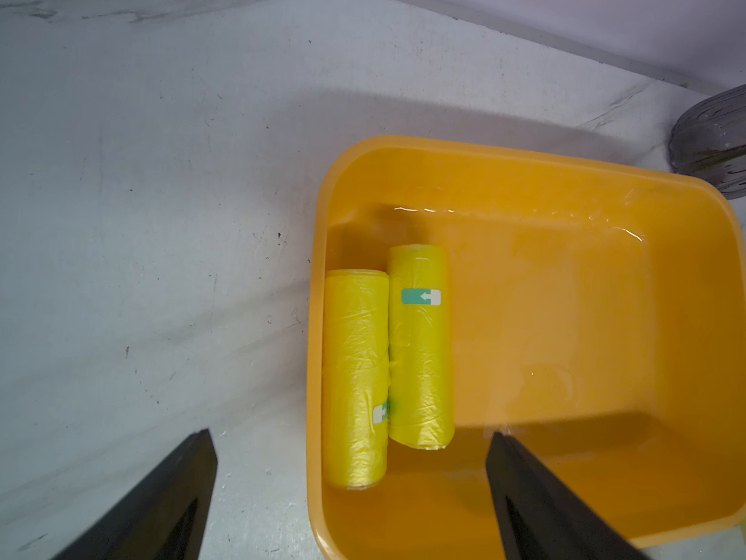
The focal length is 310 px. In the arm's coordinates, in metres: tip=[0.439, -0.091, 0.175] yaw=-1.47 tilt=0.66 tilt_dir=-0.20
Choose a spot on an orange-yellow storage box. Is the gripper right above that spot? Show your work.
Orange-yellow storage box: pixel (602, 315)
Going straight down, the gripper lands at: (330, 390)
Error right in the picture ~ 0.263 m
Error up in the picture ~ 0.045 m
Picture right, in the arm's axes = (cos(yaw), sin(yaw)) = (cos(-1.47), sin(-1.47)) = (0.101, -0.995)
Picture up, in the arm's axes = (-sin(yaw), cos(yaw)) = (0.995, 0.101)
Move = error right * picture right + error up * picture up = 0.263 * (0.101, -0.995) + 0.045 * (0.995, 0.101) = (0.071, -0.257) m
Target = tip + move = (0.439, -0.091) + (0.071, -0.257) = (0.510, -0.348) m
Distance to move = sqrt(0.071**2 + (-0.257)**2) = 0.267 m
Lined up (within 0.02 m)? 0.267 >= 0.02, so no
